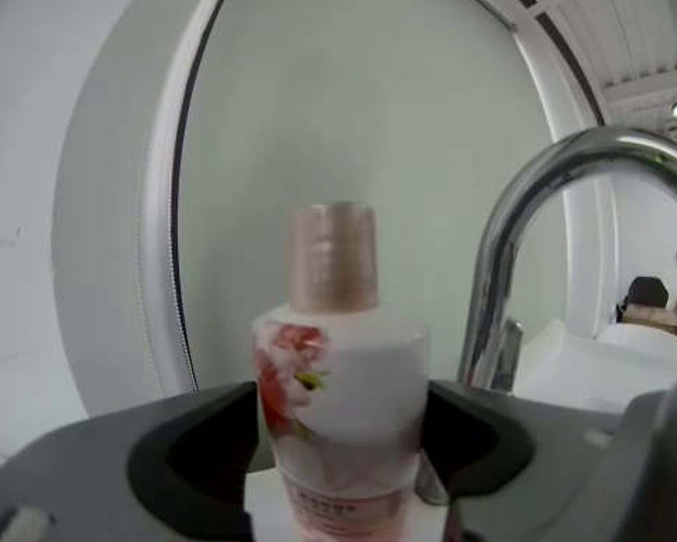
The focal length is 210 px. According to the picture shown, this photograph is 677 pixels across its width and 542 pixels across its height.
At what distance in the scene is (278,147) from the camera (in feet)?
0.90

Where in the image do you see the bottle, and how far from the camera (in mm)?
(342, 404), 78 mm

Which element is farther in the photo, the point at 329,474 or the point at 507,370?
the point at 507,370

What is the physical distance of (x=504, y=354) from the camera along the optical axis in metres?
0.16

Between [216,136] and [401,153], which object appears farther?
[401,153]

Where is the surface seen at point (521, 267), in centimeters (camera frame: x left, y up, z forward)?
(-54.6, 1.6, 52.3)

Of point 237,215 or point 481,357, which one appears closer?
point 481,357

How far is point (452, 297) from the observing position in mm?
405

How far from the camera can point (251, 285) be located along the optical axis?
10.54 inches

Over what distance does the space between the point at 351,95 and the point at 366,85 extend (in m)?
0.05

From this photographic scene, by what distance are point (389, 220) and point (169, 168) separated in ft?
1.08

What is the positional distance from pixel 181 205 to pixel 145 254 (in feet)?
0.25

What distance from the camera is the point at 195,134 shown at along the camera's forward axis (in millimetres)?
231

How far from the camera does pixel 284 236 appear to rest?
282 millimetres

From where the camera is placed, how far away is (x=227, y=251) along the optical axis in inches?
10.07

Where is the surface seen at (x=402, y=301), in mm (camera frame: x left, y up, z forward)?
(-111, -52, 356)

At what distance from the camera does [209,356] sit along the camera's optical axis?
0.25 m

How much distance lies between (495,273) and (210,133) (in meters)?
0.35
